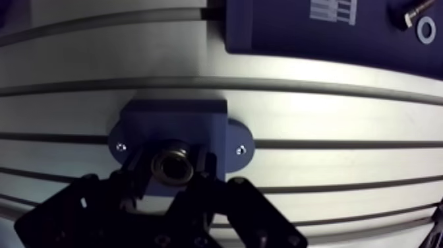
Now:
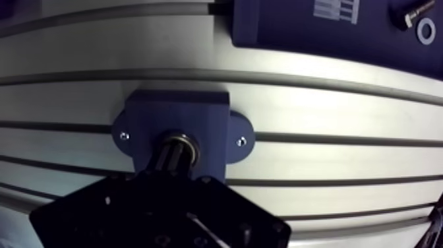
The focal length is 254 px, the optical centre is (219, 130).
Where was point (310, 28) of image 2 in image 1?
[307, 32]
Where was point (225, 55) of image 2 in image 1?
[219, 61]
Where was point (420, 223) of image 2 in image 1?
[423, 224]
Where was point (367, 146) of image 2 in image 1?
[368, 150]
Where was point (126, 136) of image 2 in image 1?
[122, 147]
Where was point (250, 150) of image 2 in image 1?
[250, 158]
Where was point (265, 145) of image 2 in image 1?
[265, 152]
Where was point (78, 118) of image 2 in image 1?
[74, 129]
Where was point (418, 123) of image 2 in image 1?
[419, 124]
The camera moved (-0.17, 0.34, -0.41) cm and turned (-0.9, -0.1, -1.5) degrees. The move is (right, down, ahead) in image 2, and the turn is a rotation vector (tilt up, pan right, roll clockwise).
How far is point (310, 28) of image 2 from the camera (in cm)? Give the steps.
Same point in image 1: (307, 32)
Lens distortion: too large to triangulate
Depth by eye ~ 15.9 cm
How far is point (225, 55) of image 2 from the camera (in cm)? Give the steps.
Same point in image 1: (219, 61)
Lens distortion: small
Corrected for the turn = (219, 61) rotated by (0.9, 0.1, 1.5) degrees = (221, 57)
Shift in x = 221 - 225 = -4 px, too small to triangulate
Depth by eye ~ 17.8 cm
